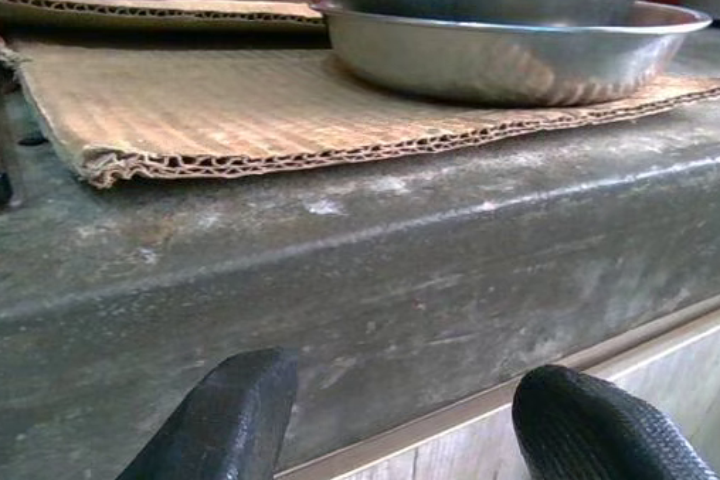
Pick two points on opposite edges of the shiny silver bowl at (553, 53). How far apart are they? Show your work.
True size ≈ 13.4 cm
Opposite edges: (336, 53), (675, 53)
Size in pixels = 675 − 336 = 339 px
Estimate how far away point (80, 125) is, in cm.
16.0
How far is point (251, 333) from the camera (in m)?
0.140
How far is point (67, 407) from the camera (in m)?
0.126
